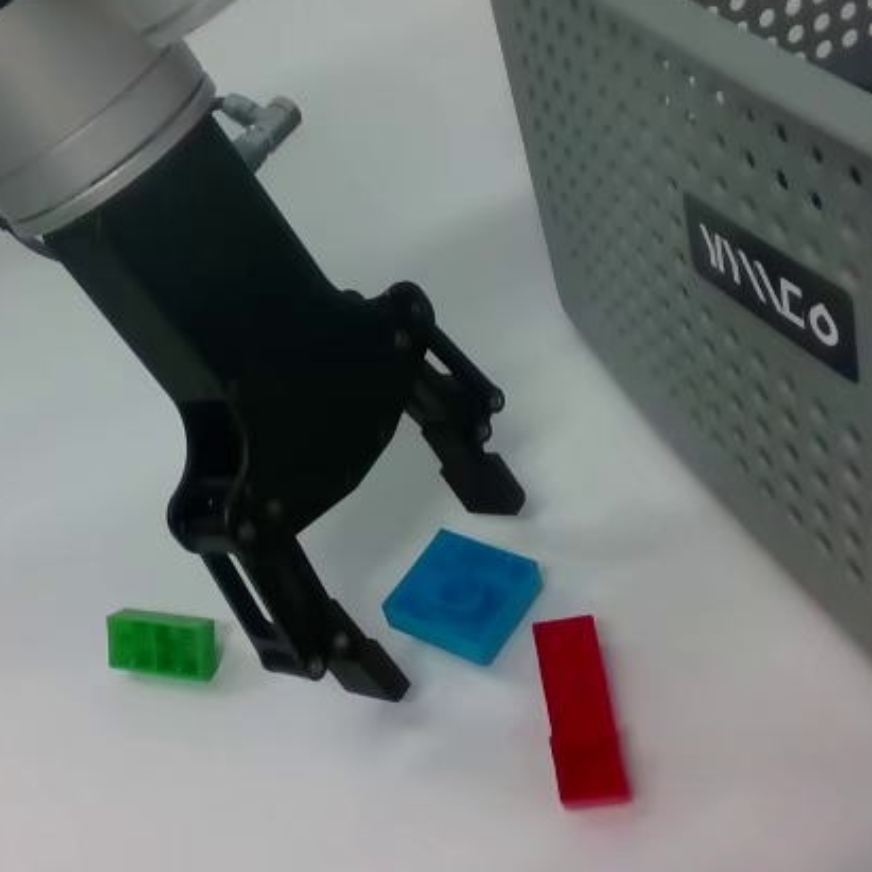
> What length does the red block at pixel (586, 745) have? [centimeters] Answer in a sentence.
The estimate for the length of the red block at pixel (586, 745) is 4.8 cm.
> I'm curious how wide the green block at pixel (147, 643) is. [centimeters] Answer in a sentence.
The true width of the green block at pixel (147, 643) is 1.8 cm.
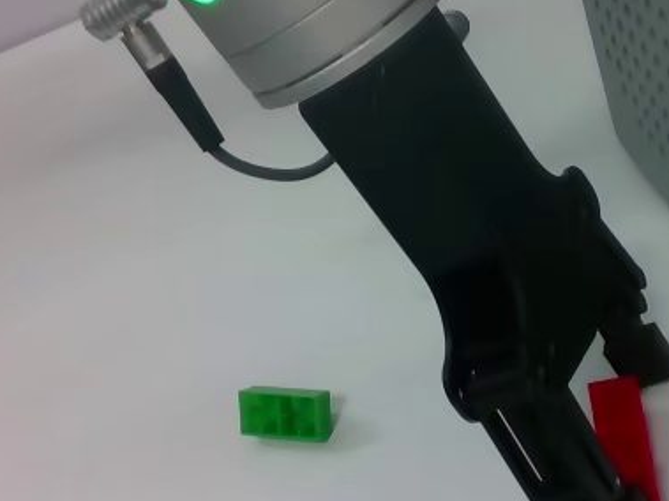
> I'm curious how wide the small green block at pixel (270, 413) is. [centimeters] Answer in a sentence.
The true width of the small green block at pixel (270, 413) is 1.7 cm.
